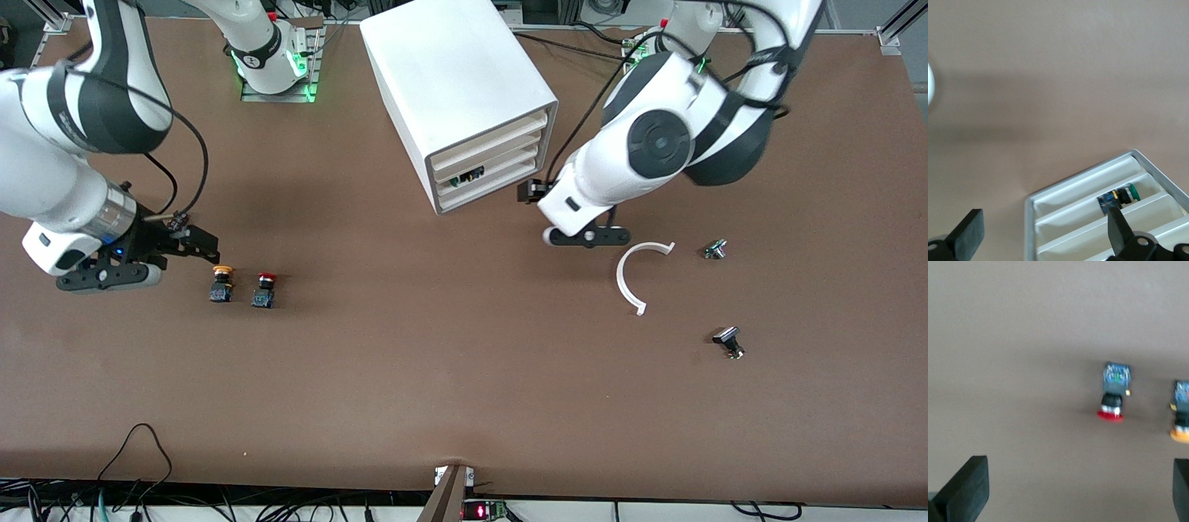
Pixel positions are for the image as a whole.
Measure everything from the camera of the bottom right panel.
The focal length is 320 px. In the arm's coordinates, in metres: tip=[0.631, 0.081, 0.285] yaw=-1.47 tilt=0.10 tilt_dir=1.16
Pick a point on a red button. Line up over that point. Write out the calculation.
Red button: at (1113, 391)
Where the gripper would land: (1111, 382)
Gap right in the picture ~ 0.002 m
Gap up in the picture ~ -0.012 m
Picture right, in the arm's axes = (cos(yaw), sin(yaw)) = (cos(-1.47), sin(-1.47)) = (0.101, -0.995)
Picture up, in the arm's axes = (-sin(yaw), cos(yaw)) = (0.995, 0.101)
Move = gap right * picture right + gap up * picture up = 0.002 * (0.101, -0.995) + (-0.012) * (0.995, 0.101) = (-0.012, -0.003) m
Target = tip + move = (0.631, 0.081) + (-0.012, -0.003) = (0.619, 0.078) m
Length of the move = sqrt((-0.012)**2 + (-0.003)**2) = 0.012 m
Lined up before moving (within 0.02 m)? 0.012 < 0.02, so yes
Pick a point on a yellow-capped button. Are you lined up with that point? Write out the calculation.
Yellow-capped button: at (1187, 410)
Where the gripper would land: (1111, 382)
Gap right in the picture ~ 0.100 m
Gap up in the picture ~ -0.037 m
Picture right, in the arm's axes = (cos(yaw), sin(yaw)) = (cos(-1.47), sin(-1.47)) = (0.101, -0.995)
Picture up, in the arm's axes = (-sin(yaw), cos(yaw)) = (0.995, 0.101)
Move = gap right * picture right + gap up * picture up = 0.100 * (0.101, -0.995) + (-0.037) * (0.995, 0.101) = (-0.027, -0.103) m
Target = tip + move = (0.631, 0.081) + (-0.027, -0.103) = (0.604, -0.022) m
Length of the move = sqrt((-0.027)**2 + (-0.103)**2) = 0.106 m
Lined up (within 0.02 m)? 0.106 >= 0.02, so no
